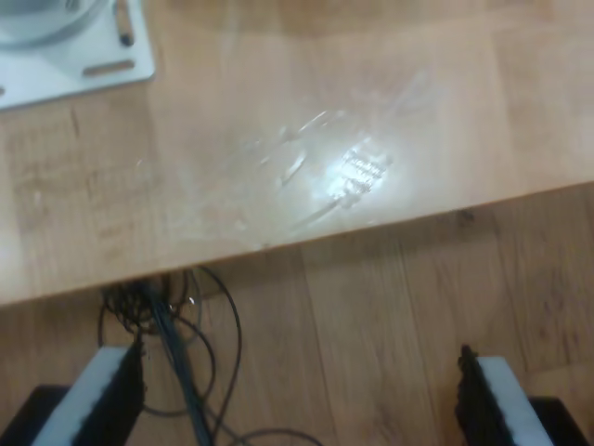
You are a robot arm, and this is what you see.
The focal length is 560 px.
which nearer pixel <208, 335> or pixel <180, 213>: Pixel <180, 213>.
camera depth of pixel <167, 45>: 35.1 cm.
estimated depth of pixel <270, 301>: 102.6 cm.
